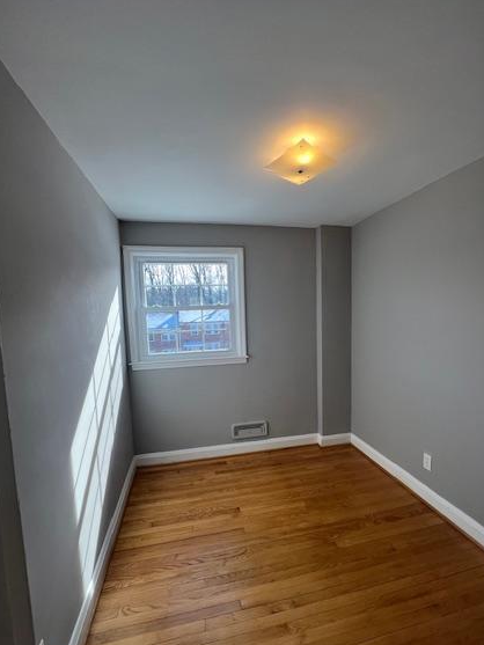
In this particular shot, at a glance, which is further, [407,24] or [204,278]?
[204,278]

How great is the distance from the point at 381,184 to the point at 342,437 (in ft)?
7.98

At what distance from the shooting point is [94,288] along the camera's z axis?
1949 millimetres

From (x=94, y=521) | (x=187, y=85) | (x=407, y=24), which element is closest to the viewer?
(x=407, y=24)

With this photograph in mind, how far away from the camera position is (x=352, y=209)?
2.62 metres

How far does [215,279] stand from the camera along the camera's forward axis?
3.05 m

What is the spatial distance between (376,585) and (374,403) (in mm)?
1528

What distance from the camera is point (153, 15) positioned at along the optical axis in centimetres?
94

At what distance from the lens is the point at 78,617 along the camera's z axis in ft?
4.19

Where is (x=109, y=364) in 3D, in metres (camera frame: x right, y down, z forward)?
(-0.95, 0.31, 2.19)

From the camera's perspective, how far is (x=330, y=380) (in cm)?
309

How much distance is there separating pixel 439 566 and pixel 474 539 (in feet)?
1.25

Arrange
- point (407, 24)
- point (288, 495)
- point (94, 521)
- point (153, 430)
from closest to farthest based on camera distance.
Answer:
point (407, 24) → point (94, 521) → point (288, 495) → point (153, 430)

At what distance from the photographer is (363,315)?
2937 millimetres

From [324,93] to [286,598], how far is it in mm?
2340

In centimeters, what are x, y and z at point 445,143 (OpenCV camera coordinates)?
(109, -95, 162)

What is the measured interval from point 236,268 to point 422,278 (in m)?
1.62

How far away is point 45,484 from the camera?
3.60 ft

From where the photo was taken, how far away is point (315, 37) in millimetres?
1004

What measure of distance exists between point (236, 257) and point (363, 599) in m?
2.67

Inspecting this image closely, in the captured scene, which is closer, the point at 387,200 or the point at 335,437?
the point at 387,200

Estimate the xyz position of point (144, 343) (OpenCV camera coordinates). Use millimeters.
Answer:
(-934, 214, 2912)
